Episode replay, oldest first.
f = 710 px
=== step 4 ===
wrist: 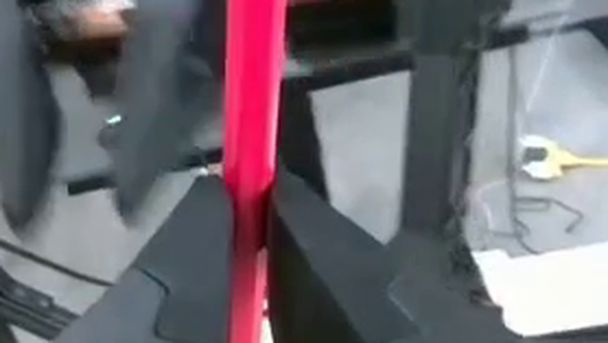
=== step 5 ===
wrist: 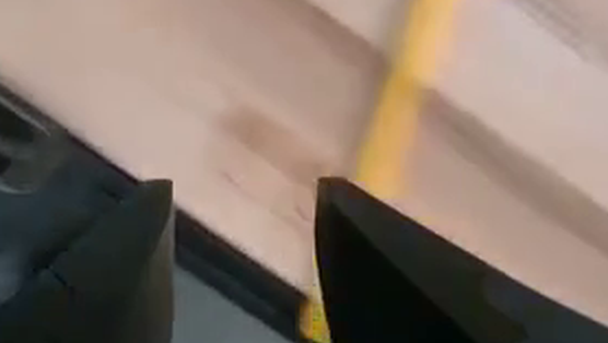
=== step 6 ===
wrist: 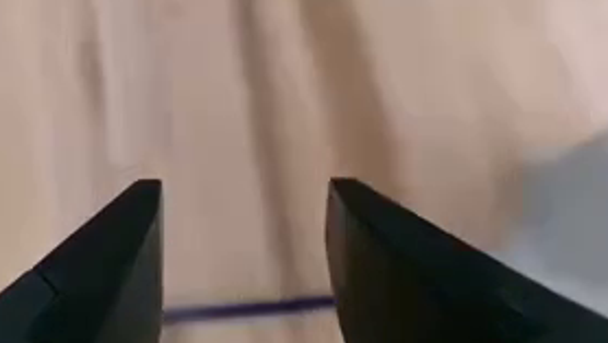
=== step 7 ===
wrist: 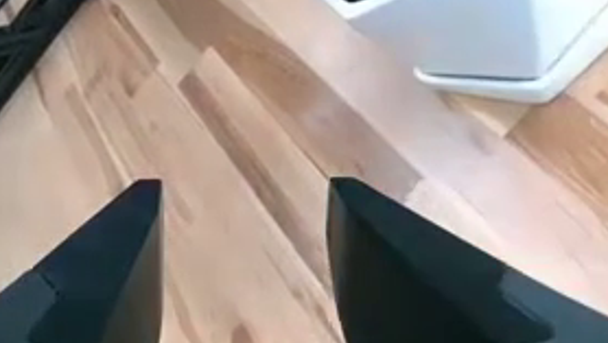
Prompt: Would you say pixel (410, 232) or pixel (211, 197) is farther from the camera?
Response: Probably pixel (211, 197).

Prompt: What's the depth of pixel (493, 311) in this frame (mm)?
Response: Roughly 72 millimeters from the viewpoint.

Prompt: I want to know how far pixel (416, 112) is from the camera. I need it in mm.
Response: Approximately 441 millimeters.

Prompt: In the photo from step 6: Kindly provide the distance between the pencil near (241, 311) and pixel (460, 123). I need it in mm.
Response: Around 185 millimeters.

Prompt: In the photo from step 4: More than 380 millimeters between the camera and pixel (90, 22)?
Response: No

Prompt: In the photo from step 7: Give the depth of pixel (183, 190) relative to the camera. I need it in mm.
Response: 538 millimeters or so.

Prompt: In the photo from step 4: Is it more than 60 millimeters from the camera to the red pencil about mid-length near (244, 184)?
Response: Yes

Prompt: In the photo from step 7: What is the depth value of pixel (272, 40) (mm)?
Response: The depth is 536 millimeters.

